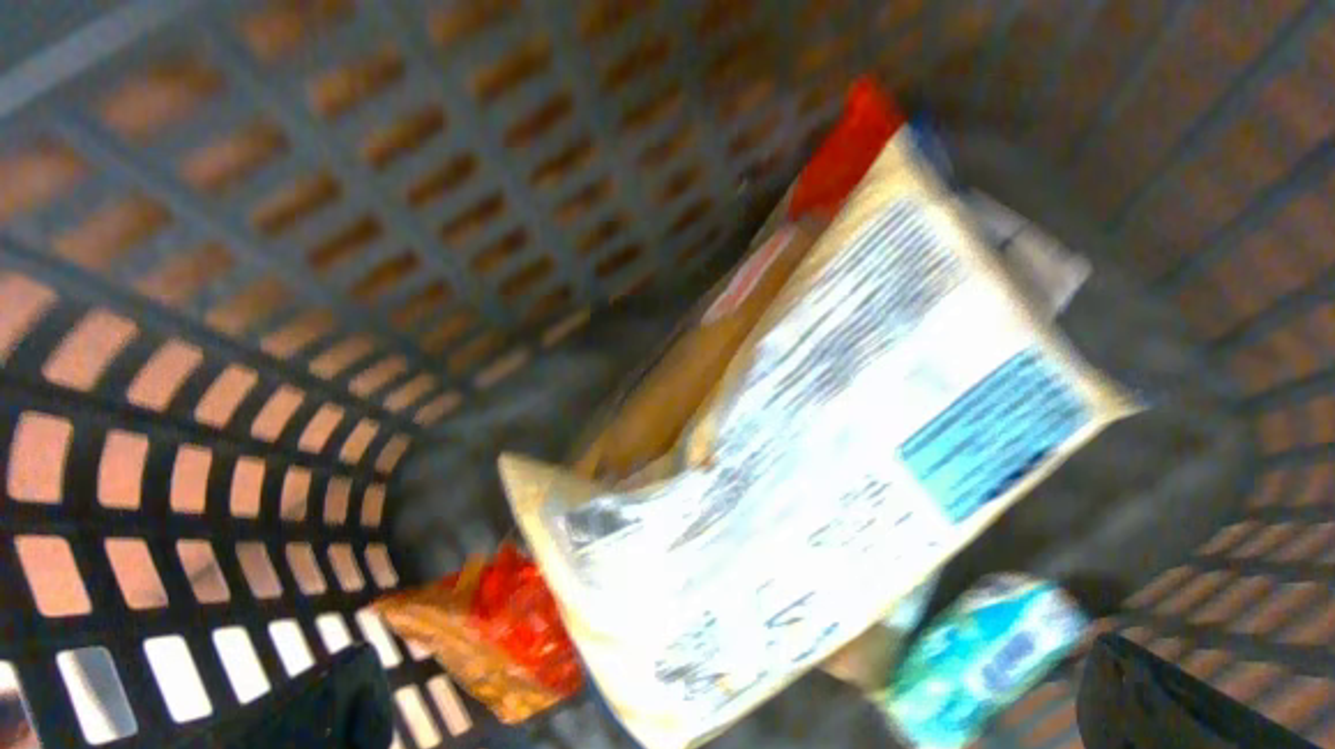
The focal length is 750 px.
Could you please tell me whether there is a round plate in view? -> No, there isn't.
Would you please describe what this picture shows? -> The picture looks down into a dark plastic basket with slotted sides, holding a large pale packet covered in print, with red, orange and teal packaging around it and dark gripper tips at the lower edges.
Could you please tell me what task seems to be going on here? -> Picking packets from a basket
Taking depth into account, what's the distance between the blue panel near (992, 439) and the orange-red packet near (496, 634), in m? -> around 0.192 m
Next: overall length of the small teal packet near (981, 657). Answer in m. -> around 0.080 m
